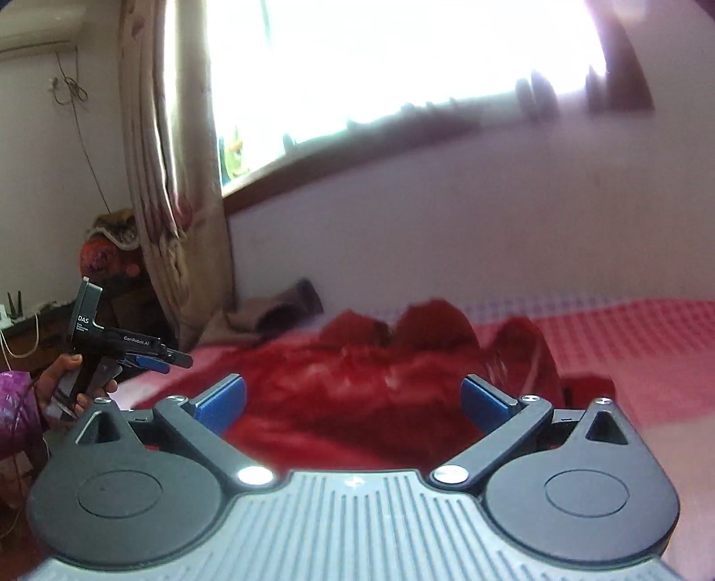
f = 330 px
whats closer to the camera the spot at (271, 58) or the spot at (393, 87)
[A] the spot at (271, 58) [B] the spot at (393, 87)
B
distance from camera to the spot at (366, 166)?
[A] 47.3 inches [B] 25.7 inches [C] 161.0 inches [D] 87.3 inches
B
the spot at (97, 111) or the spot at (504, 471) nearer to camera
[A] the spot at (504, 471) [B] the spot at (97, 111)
A
